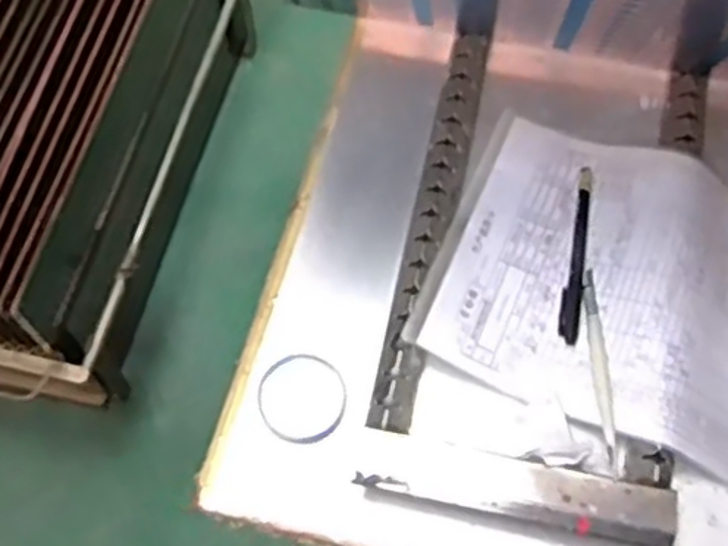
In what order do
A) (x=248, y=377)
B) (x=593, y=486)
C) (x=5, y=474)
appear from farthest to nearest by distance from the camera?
(x=5, y=474)
(x=248, y=377)
(x=593, y=486)

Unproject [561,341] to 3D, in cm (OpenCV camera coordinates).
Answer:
(13.3, 4.6, 60.1)

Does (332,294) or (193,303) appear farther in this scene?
(193,303)

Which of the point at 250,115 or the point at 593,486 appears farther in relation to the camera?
the point at 250,115

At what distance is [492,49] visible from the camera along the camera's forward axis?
722mm

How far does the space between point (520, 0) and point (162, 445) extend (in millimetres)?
696

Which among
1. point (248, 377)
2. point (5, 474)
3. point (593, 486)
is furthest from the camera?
point (5, 474)

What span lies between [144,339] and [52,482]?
204 mm

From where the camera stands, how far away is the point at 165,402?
112.5 centimetres

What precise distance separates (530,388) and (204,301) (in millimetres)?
674

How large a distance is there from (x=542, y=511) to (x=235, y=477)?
19.3 centimetres

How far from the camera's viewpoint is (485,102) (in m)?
0.700

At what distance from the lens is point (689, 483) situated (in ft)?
1.872

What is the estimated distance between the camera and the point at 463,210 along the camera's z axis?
644 mm

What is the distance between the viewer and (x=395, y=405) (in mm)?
575

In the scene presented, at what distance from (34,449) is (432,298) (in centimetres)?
68.8

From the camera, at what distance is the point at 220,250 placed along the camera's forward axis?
47.64 inches

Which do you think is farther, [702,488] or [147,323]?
[147,323]

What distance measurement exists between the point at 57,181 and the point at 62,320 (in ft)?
0.539

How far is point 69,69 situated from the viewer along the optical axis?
0.923 meters

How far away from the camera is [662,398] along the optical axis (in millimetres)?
567

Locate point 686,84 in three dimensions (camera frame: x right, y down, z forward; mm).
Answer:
(242, -141, 670)

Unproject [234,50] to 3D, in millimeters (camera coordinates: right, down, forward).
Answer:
(-189, -324, 1324)
